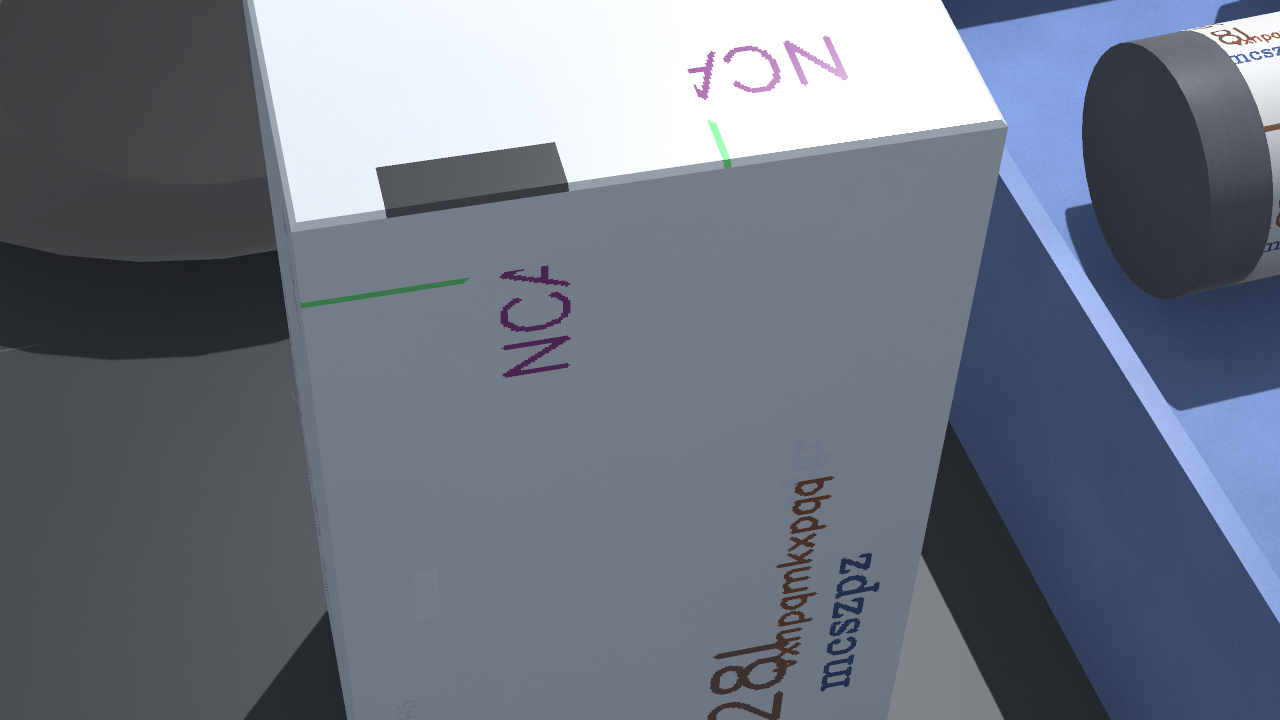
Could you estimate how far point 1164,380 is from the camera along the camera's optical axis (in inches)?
19.12

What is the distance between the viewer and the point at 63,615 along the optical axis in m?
0.438

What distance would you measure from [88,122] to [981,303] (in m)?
0.230

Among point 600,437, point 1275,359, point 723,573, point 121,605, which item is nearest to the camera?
point 600,437

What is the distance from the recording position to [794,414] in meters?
0.319

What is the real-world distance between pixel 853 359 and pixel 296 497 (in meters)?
0.183

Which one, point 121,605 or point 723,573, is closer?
point 723,573

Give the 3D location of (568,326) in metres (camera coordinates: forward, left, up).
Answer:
(0.293, 0.010, 0.005)

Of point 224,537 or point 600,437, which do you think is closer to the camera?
point 600,437

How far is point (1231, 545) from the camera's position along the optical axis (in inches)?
14.31

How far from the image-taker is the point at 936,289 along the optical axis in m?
0.306

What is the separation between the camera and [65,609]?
1.441ft

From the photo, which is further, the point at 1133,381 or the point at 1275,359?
the point at 1275,359

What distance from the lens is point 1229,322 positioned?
49.8 cm

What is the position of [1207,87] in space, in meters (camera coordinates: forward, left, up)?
(0.464, -0.123, 0.059)

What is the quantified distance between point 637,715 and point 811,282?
10.5cm

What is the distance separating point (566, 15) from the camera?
297 mm

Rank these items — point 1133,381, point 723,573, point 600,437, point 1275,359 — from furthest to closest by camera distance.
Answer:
point 1275,359, point 1133,381, point 723,573, point 600,437

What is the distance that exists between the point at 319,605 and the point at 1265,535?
20.0cm

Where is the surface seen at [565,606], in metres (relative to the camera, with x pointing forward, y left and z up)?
(0.341, 0.012, -0.039)

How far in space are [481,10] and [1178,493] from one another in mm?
160

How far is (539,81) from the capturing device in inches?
11.31

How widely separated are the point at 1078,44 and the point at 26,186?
0.886 feet
